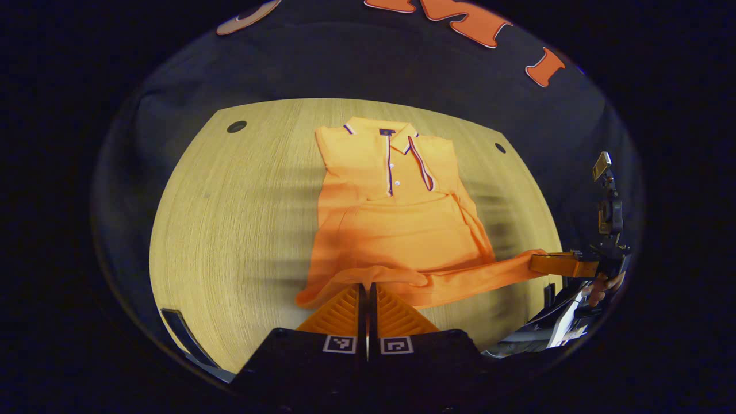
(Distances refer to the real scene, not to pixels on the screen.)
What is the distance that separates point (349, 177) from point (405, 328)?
0.272 m

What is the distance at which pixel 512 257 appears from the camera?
0.292m

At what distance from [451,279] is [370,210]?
166mm

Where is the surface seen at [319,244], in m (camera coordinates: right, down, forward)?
(-0.066, 0.052, 0.246)

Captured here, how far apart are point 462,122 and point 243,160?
0.670 metres

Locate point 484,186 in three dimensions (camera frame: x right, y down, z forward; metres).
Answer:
(0.281, -0.068, 0.376)

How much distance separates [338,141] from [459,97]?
0.428 meters

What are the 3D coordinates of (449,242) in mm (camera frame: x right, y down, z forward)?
(137, 60, 281)

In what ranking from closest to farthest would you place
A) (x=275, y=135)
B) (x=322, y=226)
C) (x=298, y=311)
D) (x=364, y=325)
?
(x=364, y=325)
(x=298, y=311)
(x=322, y=226)
(x=275, y=135)

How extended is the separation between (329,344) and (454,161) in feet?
1.449

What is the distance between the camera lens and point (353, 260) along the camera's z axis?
24.1 cm

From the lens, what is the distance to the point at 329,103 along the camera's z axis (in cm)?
43.3

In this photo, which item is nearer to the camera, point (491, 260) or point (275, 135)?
point (491, 260)

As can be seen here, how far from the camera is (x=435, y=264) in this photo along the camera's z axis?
0.259 metres

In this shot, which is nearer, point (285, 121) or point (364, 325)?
point (364, 325)

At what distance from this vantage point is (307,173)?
0.304 m

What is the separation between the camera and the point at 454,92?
399mm

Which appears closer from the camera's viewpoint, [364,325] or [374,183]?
[364,325]

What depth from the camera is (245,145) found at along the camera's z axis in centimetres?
31.5

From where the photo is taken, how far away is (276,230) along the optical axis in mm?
247

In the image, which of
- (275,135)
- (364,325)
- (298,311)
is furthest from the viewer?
(275,135)

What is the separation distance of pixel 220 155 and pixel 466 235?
0.534m

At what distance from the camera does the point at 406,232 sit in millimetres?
279
